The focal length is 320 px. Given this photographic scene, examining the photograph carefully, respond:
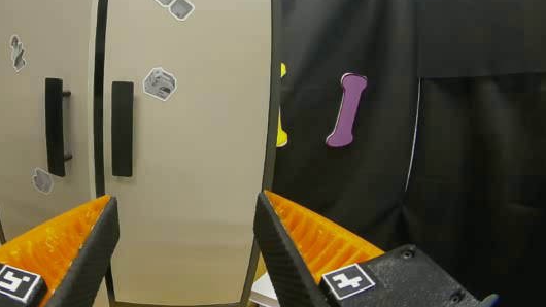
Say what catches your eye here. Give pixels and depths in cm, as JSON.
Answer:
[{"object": "cabinet", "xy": [137, 89], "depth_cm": 40.0}]

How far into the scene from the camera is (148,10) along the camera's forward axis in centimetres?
37.0

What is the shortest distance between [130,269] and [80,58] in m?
0.432

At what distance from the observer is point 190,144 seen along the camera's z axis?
1.467 ft

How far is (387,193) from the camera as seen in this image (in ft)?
4.182

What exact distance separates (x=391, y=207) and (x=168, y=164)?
3.782 feet

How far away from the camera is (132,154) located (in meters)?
0.426

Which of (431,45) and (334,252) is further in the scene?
(431,45)

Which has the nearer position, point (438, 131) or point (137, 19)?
point (137, 19)

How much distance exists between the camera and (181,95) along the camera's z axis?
16.58 inches

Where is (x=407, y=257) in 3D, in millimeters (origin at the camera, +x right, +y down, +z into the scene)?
(52, 44, 95)

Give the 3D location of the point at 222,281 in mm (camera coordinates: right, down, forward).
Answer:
(-75, 287, 550)

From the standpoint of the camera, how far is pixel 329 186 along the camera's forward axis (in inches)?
47.04

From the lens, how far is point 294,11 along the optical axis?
94.8 centimetres

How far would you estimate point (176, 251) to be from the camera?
50.2 centimetres

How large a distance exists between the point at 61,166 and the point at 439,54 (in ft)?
4.107

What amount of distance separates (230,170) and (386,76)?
2.901ft

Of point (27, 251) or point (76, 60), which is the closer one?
point (27, 251)
